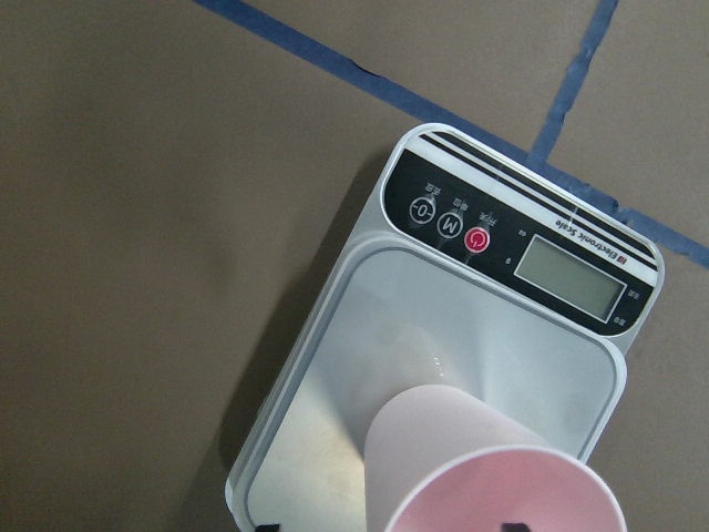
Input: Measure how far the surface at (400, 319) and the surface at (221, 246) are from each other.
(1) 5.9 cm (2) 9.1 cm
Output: 2
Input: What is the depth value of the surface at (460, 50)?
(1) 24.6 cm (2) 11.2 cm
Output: 1
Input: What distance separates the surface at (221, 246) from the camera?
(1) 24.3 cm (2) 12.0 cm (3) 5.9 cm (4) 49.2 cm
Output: 1
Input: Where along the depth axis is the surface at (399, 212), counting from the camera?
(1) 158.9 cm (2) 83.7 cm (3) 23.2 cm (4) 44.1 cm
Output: 3
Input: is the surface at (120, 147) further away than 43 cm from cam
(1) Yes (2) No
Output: 2
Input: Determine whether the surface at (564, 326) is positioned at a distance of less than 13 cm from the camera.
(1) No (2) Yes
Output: 1
